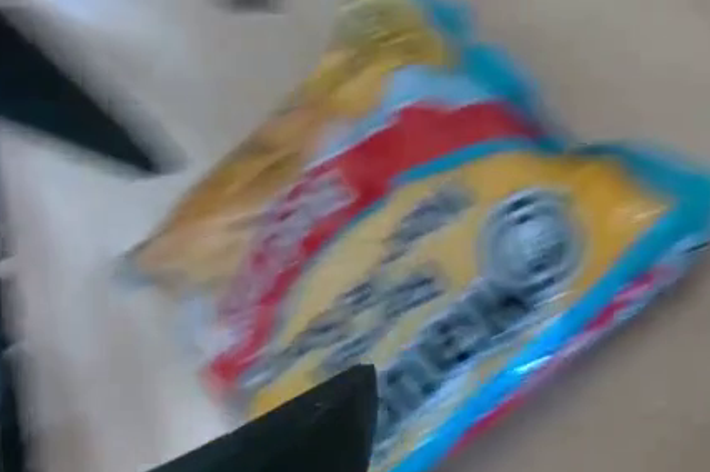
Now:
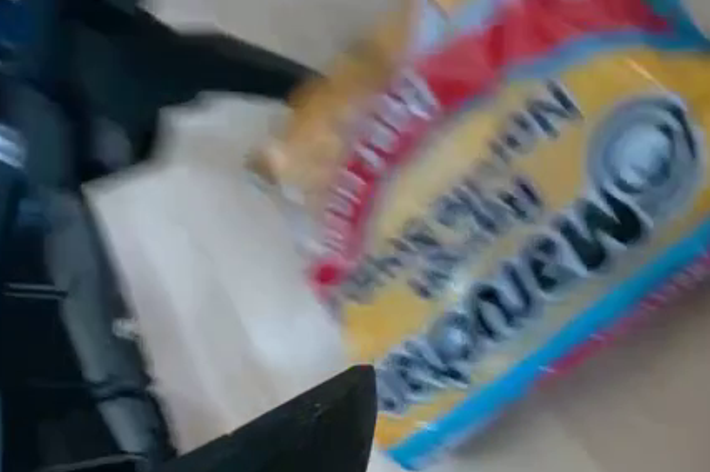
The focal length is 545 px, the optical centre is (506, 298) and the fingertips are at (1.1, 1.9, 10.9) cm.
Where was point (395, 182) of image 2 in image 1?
[305, 273]
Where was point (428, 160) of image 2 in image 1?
[335, 252]
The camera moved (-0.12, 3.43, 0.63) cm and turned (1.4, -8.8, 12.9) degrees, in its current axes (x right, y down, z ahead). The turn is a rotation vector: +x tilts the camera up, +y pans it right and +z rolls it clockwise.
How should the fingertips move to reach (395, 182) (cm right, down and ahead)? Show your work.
In image 1: (305, 273)
Lens distortion: small
Corrected for the turn = (305, 273) rotated by (-1.4, 8.8, -12.9) degrees = (396, 321)
Parallax in y = 321 - 182 = 139 px
Pixels from centre = 321 - 298 = 23 px
Depth = (focal length · move down - pixels from centre · move ahead) / parallax = (545 · 3.43 - 23 · 0.63) / 139 = (1869.35 - 14.49) / 139 = 1854.86 / 139 = 13.3 cm
Right of the camera = (x - centre x) · depth / focal length = (395 - 506) · 13.3 / 545 = -2.7 cm
Down from the camera = (y - centre y) · depth / focal length = (182 - 298) · 13.3 / 545 = -2.8 cm
Offset = (right, down, depth) - fingertips = (-2.7, -2.8, 13.3) - (1.1, 1.9, 10.9) = (-3.8, -4.7, 2.4) cm
Between the fingers? no
